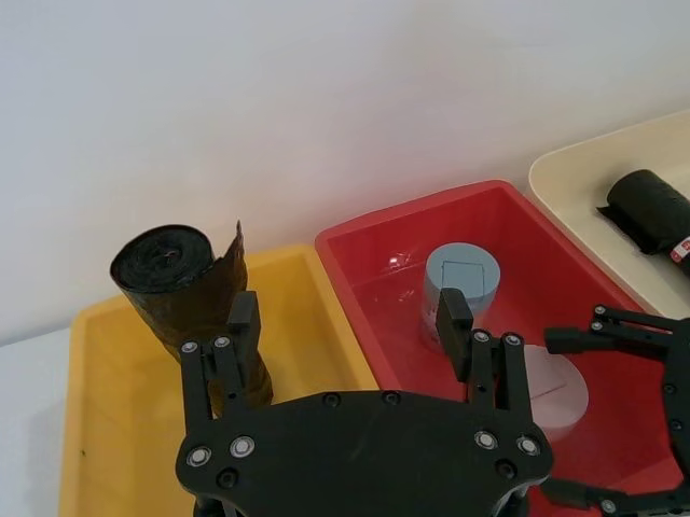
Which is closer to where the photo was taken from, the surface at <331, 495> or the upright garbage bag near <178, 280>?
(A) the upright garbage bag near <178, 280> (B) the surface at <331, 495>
(B)
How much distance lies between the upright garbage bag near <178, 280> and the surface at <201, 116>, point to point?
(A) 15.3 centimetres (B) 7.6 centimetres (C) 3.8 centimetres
(A)
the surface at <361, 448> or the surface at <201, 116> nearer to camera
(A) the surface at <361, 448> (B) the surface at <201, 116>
(A)
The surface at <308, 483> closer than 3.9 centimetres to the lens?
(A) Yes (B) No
(B)
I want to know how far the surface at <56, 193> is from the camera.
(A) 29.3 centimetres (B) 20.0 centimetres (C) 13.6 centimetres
(A)
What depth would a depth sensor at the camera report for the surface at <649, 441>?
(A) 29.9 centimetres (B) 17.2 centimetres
(A)
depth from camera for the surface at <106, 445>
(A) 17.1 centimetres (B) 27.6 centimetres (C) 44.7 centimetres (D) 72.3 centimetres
(B)
